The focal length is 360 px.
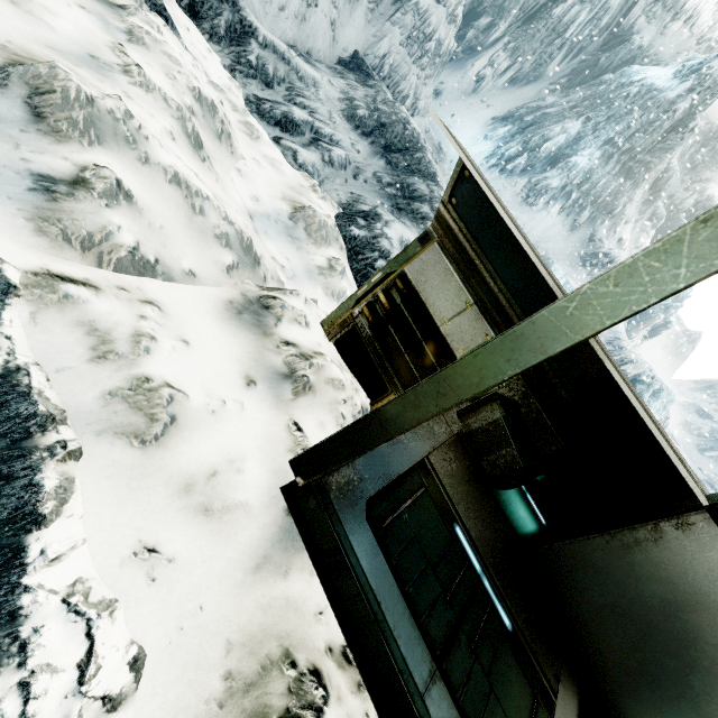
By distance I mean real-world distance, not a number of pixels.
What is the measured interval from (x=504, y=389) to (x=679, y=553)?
8.09 feet

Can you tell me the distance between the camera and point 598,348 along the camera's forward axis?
2570mm

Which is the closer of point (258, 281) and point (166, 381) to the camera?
point (166, 381)

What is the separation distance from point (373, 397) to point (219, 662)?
393cm

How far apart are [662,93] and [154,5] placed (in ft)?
101

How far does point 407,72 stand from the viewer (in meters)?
18.7

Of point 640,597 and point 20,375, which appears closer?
point 640,597

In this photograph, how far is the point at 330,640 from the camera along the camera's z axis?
3299 millimetres

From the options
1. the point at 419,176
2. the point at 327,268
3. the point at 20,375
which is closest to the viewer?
the point at 20,375

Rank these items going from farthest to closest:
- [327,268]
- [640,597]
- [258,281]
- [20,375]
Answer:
1. [327,268]
2. [258,281]
3. [20,375]
4. [640,597]

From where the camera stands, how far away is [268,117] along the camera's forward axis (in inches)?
421

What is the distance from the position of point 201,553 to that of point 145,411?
1364mm

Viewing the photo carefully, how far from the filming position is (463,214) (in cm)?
429

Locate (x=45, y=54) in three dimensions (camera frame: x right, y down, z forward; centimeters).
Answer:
(-416, -404, 476)

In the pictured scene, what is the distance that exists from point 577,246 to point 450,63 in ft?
58.3

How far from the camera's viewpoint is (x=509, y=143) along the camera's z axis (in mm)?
26469

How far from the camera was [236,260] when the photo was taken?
5.85m

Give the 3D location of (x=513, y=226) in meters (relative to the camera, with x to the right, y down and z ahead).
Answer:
(1.21, -1.04, 2.81)

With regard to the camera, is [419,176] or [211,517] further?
[419,176]

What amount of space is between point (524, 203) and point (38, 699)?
30.4 meters

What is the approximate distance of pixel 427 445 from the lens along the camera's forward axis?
2938 millimetres

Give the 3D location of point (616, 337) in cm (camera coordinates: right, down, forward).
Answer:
(1933, -164, 2695)

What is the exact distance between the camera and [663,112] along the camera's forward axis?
79.8 feet
